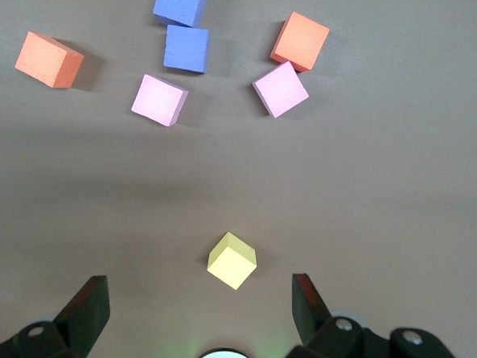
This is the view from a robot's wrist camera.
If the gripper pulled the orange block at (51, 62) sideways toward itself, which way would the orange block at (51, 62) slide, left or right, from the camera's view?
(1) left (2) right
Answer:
(2)
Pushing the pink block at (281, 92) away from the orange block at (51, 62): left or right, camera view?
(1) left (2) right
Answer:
(2)
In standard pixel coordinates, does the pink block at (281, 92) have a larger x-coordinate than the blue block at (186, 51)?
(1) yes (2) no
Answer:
(1)
